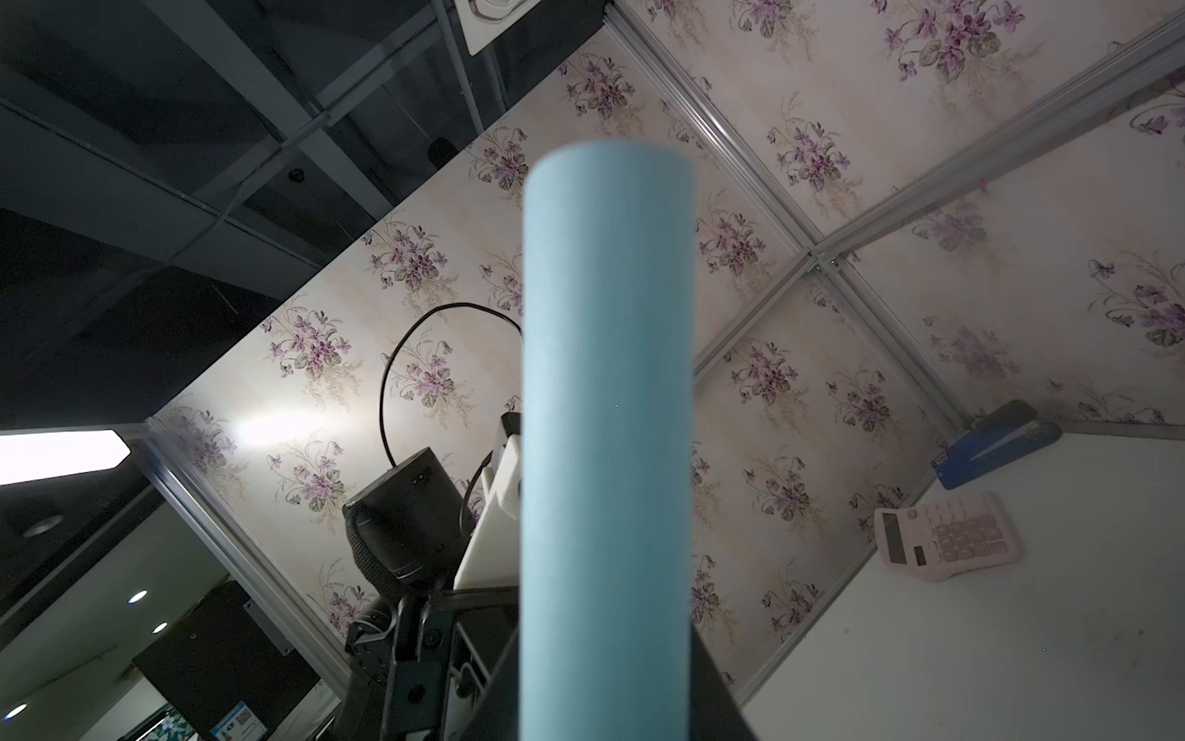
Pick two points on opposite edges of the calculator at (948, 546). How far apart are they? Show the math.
Real size ≈ 11.0 cm
Opposite edges: (940, 499), (953, 575)
Size in pixels = √((953 − 940)² + (575 − 499)²) = 77 px
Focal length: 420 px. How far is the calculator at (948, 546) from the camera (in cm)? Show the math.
Distance from the camera = focal length × real size / size in pixels = 420 × 11.0 / 77 = 60.0 cm
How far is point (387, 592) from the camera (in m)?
0.26
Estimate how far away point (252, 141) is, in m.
2.09
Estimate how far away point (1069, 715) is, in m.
0.37
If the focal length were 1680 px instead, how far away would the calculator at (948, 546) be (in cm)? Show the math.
Distance from the camera = focal length × real size / size in pixels = 1680 × 11.0 / 77 = 240.0 cm
